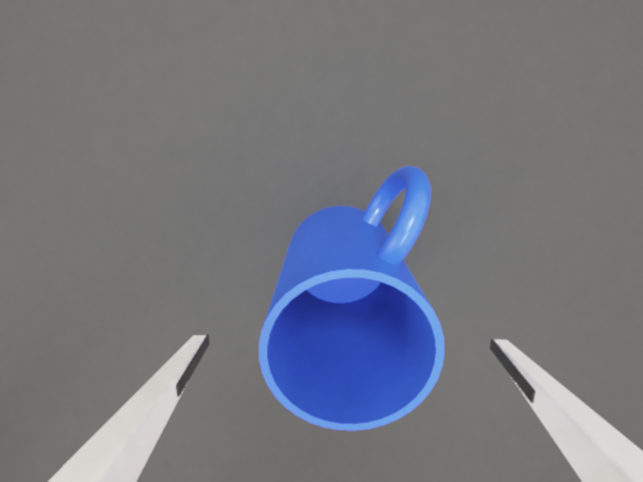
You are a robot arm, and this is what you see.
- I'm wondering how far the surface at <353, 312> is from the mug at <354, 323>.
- 1.4 cm
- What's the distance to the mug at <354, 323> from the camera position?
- 21.7 cm
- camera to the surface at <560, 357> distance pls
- 26.0 cm
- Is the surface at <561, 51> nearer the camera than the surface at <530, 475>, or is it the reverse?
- The surface at <561, 51>
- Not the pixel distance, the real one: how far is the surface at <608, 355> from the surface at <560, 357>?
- 3.3 cm
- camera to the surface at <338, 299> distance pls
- 24.4 cm
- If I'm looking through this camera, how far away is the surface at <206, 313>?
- 25.3 cm
